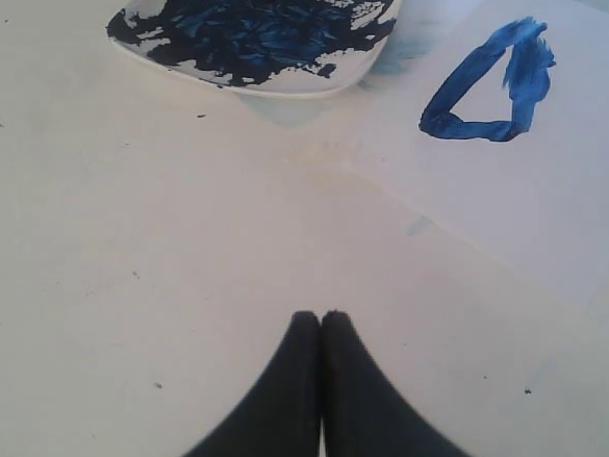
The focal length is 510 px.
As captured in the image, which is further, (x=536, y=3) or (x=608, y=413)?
(x=536, y=3)

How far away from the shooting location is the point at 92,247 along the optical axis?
36.0 cm

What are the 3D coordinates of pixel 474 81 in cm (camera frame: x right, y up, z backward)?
(14.5, 12.5, -43.3)

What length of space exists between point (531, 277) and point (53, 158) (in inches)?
14.14

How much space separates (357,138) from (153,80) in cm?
18.9

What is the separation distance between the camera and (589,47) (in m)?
0.450

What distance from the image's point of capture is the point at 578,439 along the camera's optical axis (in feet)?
0.915

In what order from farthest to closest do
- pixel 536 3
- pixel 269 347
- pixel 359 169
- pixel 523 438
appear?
1. pixel 536 3
2. pixel 359 169
3. pixel 269 347
4. pixel 523 438

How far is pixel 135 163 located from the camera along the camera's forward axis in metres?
0.400

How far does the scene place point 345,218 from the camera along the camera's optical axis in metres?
0.364

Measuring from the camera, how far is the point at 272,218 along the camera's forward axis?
0.368 meters

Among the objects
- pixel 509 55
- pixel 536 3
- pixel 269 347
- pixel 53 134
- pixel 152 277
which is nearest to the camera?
pixel 269 347

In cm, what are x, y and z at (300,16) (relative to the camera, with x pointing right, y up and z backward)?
(-0.4, 19.9, -47.6)

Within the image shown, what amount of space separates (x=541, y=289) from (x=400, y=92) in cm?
19.9

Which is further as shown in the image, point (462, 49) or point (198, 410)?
point (462, 49)

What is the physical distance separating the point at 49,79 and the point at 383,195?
0.310 metres

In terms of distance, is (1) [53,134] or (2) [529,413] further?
(1) [53,134]

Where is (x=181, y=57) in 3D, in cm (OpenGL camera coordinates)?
(-10.8, 15.0, -44.9)

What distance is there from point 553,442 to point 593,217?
15.8 centimetres

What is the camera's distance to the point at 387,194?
0.374 m

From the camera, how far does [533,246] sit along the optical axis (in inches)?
13.50

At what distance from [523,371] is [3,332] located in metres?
0.316

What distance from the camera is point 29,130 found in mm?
420
